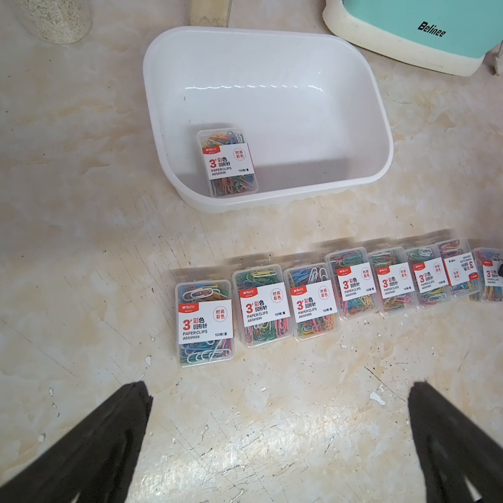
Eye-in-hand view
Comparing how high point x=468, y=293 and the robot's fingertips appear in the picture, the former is higher.
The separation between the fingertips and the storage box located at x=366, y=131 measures 31.5 centimeters.
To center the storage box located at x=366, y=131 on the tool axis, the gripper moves 11.3 centimeters to the right and 4.8 centimeters up.
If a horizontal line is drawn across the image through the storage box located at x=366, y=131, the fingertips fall below it.
